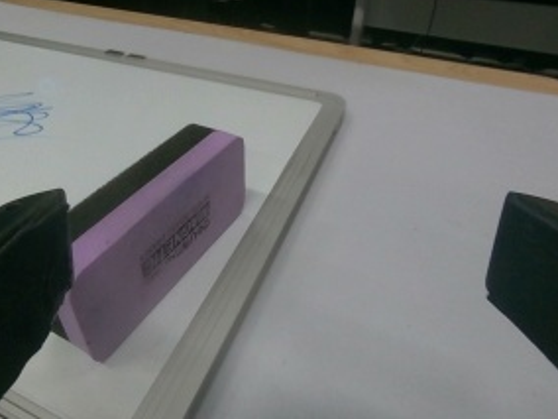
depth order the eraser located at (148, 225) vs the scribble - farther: the scribble
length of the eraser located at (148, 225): 10.7cm
